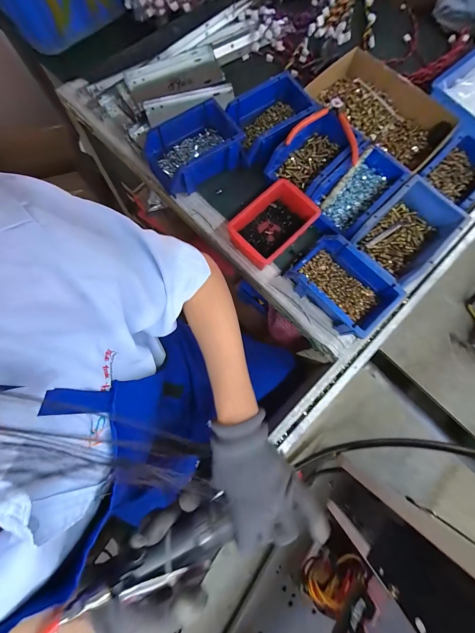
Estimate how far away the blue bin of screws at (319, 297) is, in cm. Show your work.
Opposite edges: (308, 252), (381, 321)
Physical size ≈ 17.0 cm
Size in the image = √((381 - 308)² + (321 - 252)²) = 100 px
Focal length ≈ 260 px
Distance from the camera = focal length · physical size / size in the image = 260 · 17.0 / 100 = 44.2 cm
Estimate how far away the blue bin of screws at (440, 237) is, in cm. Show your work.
Opposite edges: (459, 208), (396, 280)
Physical size ≈ 17.0 cm
Size in the image = √((459 - 396)² + (280 - 208)²) = 96 px
Distance from the camera = focal length · physical size / size in the image = 260 · 17.0 / 96 = 46.0 cm
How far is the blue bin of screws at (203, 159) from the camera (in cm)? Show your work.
Opposite edges: (153, 173), (236, 124)
Physical size ≈ 18.0 cm
Size in the image = √((236 - 153)² + (173 - 124)²) = 96 px
Distance from the camera = focal length · physical size / size in the image = 260 · 18.0 / 96 = 48.8 cm
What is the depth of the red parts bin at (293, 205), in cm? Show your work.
Opposite edges: (240, 252), (304, 193)
Physical size ≈ 15.5 cm
Size in the image = √((304 - 240)² + (252 - 193)²) = 87 px
Distance from the camera = focal length · physical size / size in the image = 260 · 15.5 / 87 = 46.3 cm
